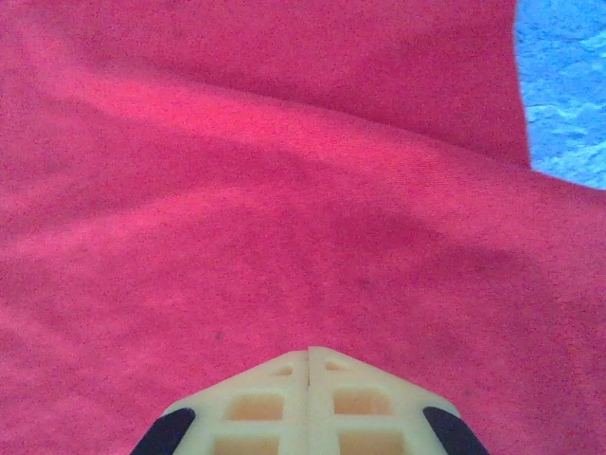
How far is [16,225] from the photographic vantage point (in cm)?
17.5

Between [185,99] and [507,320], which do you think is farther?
[185,99]

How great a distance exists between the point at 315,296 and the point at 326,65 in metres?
0.091

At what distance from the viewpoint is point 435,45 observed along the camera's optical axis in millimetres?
138

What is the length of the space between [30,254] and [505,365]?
0.674ft

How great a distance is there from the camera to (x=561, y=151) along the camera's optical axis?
12.7 cm

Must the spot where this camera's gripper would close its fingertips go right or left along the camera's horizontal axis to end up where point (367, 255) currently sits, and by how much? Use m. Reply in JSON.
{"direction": "right", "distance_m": 0.023}

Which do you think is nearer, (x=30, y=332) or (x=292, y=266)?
(x=292, y=266)

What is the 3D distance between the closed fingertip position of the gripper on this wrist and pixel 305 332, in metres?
0.049

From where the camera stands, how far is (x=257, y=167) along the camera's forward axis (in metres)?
0.150

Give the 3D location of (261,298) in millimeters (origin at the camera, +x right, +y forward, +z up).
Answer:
(-17, 146, -28)

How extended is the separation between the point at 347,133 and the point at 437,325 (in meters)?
0.078

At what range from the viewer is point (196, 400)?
6.7 centimetres

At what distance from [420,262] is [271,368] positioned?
0.076 m

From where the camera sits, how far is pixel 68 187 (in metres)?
0.169

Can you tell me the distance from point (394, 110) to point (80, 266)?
0.151 m

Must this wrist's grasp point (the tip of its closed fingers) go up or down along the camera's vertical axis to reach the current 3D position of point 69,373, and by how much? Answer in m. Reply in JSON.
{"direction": "down", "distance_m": 0.029}

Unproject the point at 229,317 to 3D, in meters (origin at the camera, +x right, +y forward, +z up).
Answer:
(-0.030, 0.149, -0.036)

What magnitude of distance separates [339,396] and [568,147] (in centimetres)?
11.8

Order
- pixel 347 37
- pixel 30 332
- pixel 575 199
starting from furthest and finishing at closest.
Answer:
pixel 30 332, pixel 347 37, pixel 575 199

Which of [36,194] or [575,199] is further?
[36,194]

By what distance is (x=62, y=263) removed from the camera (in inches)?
6.60

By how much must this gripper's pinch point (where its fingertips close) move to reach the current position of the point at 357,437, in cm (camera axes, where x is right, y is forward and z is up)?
(0.7, -3.5, 0.2)

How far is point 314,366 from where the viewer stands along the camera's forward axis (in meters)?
0.080

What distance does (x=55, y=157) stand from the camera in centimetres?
17.2

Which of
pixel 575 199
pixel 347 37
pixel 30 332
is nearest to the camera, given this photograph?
pixel 575 199

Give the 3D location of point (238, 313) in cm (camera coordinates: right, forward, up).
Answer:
(-2.6, 14.8, -3.4)
